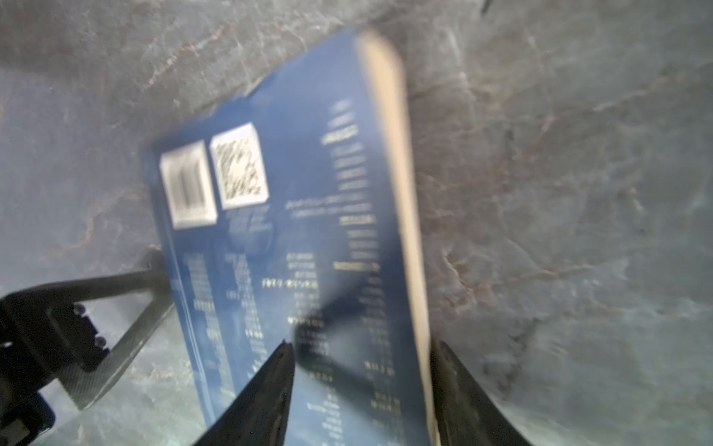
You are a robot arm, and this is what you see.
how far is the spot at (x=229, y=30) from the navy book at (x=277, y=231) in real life 3.1 inches
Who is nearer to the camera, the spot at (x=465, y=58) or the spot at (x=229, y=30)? The spot at (x=465, y=58)
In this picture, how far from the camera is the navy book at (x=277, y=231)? 3.7 inches
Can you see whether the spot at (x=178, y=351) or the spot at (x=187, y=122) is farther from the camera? The spot at (x=178, y=351)
